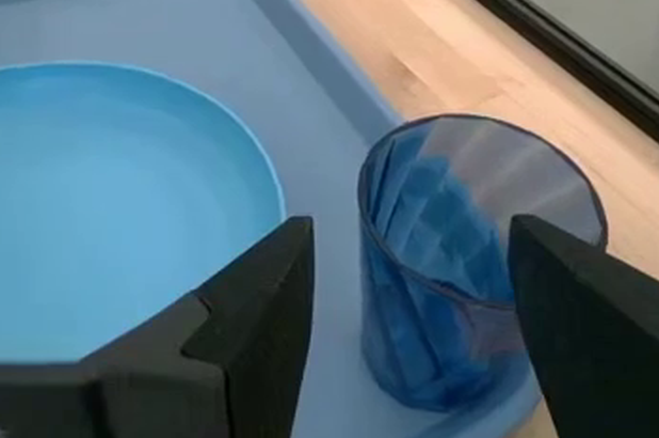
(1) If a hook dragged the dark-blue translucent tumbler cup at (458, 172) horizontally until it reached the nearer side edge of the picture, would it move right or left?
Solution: right
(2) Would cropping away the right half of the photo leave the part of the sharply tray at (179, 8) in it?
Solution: yes
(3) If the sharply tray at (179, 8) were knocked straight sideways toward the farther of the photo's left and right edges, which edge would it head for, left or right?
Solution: right
